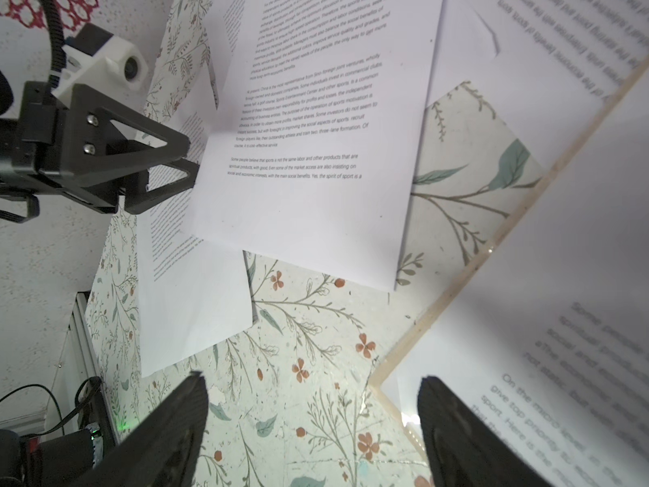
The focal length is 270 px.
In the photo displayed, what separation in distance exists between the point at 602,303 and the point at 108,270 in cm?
58.8

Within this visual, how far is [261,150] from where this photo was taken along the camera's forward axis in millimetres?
240

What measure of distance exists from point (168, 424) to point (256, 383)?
0.152 metres

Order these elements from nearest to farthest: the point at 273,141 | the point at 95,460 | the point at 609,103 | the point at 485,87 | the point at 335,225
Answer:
the point at 609,103 < the point at 485,87 < the point at 335,225 < the point at 273,141 < the point at 95,460

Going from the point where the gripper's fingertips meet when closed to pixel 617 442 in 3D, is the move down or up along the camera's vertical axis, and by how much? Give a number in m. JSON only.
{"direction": "down", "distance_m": 0.018}

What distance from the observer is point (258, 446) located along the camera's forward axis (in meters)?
0.204

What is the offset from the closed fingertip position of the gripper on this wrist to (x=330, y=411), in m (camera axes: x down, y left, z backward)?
(0.049, -0.009, -0.077)

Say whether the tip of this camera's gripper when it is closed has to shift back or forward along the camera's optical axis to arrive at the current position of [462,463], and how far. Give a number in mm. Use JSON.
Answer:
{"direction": "back", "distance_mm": 23}

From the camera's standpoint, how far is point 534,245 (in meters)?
0.122

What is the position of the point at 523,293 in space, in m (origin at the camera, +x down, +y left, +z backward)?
(0.020, -0.086, -0.122)

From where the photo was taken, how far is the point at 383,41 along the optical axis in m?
0.178

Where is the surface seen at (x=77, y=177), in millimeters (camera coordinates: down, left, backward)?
(-43, 170, -178)

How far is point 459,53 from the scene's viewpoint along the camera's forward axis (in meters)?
0.149

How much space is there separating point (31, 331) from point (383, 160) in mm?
742

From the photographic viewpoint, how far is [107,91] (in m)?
0.233

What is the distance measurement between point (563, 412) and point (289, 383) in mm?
146

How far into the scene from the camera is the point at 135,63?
24.3 centimetres

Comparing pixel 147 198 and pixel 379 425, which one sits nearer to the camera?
pixel 379 425

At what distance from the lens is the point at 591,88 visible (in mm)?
117

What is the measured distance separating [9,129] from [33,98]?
3.5 centimetres

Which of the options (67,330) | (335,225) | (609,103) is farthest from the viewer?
(67,330)

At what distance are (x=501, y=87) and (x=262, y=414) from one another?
0.800ft

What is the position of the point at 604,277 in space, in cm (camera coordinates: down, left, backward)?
(1.2, -10.7, -10.9)

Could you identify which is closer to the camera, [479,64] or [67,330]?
[479,64]

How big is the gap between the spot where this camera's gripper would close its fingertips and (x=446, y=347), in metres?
0.075

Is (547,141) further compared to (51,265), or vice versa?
(51,265)

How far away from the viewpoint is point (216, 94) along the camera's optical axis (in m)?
0.300
